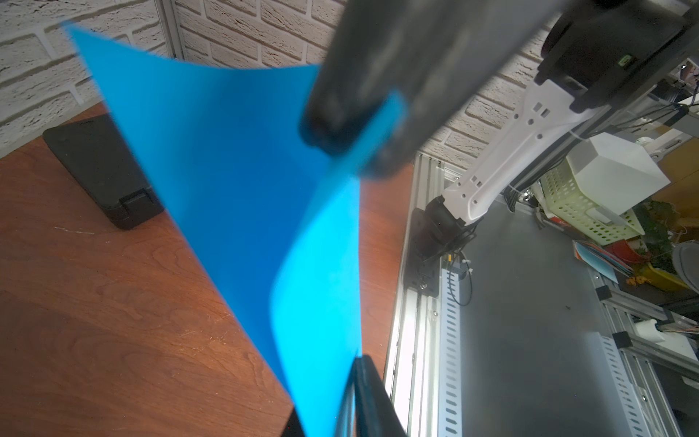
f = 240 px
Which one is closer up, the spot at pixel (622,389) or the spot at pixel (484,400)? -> spot at pixel (484,400)
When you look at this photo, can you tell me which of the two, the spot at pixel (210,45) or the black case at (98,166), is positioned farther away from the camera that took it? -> spot at pixel (210,45)
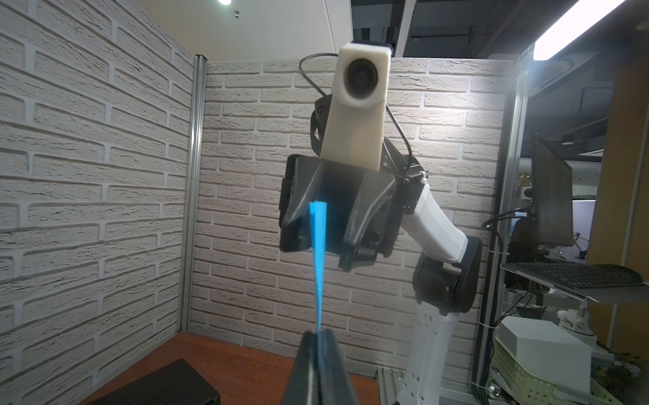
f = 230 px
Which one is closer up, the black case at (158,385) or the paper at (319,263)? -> paper
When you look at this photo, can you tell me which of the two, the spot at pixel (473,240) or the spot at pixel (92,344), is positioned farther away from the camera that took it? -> spot at pixel (92,344)
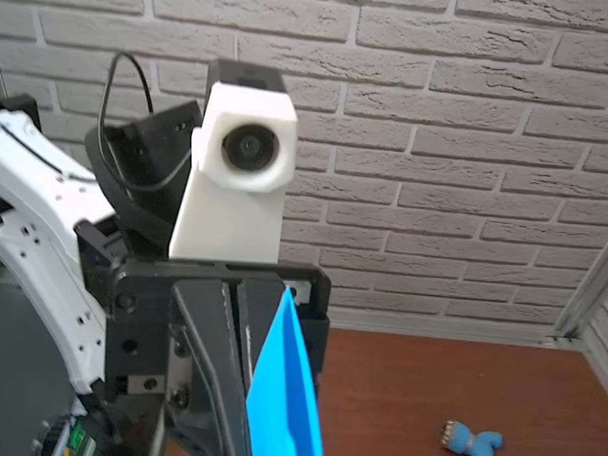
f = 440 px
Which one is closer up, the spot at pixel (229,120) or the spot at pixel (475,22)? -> spot at pixel (229,120)
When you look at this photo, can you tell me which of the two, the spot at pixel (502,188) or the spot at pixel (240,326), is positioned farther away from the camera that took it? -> spot at pixel (502,188)
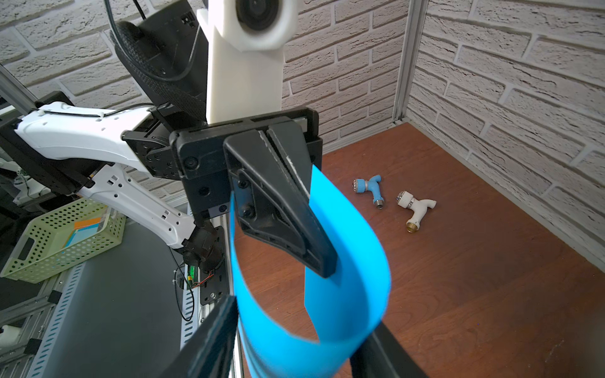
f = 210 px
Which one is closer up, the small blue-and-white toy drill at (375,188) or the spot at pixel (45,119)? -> spot at pixel (45,119)
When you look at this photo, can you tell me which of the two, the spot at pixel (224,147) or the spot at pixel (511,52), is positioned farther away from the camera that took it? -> spot at pixel (511,52)
